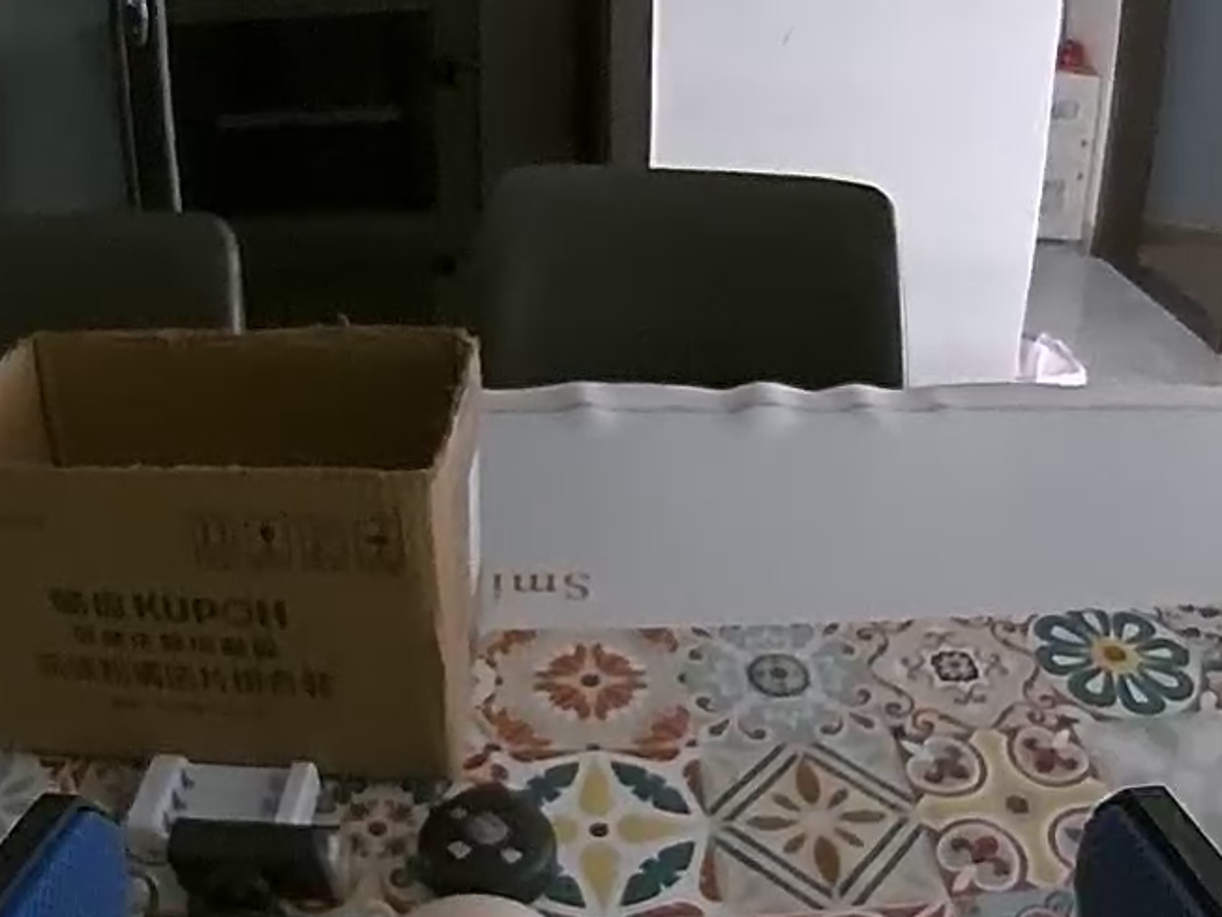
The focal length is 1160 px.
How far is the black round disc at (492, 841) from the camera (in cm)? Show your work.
True size ≈ 5.4 cm
Endpoints: (416, 836), (557, 847)
Size in the image = √((557 − 416)² + (847 − 836)²) = 141 px
Depth = focal length × true size ÷ size in the image = 1160 × 5.4 ÷ 141 = 44.4 cm
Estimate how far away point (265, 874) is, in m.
0.404
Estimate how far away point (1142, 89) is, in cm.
347.0
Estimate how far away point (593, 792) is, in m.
0.480
